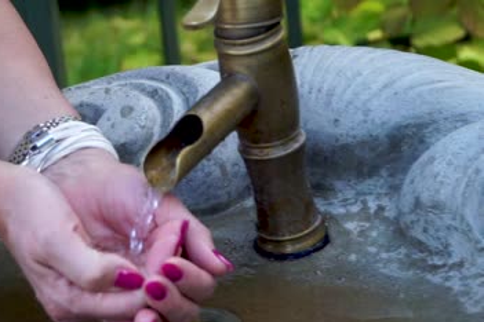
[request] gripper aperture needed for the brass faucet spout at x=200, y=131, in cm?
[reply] approx. 2.8 cm
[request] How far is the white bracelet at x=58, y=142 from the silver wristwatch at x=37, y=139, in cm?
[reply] approx. 1.9 cm
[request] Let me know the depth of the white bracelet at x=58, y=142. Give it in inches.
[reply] approx. 50.7 in
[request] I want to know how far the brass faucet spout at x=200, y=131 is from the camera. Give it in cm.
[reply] approx. 120.7 cm
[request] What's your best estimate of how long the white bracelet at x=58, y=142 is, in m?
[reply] approx. 0.061 m
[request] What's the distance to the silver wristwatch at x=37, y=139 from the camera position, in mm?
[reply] approx. 1300 mm
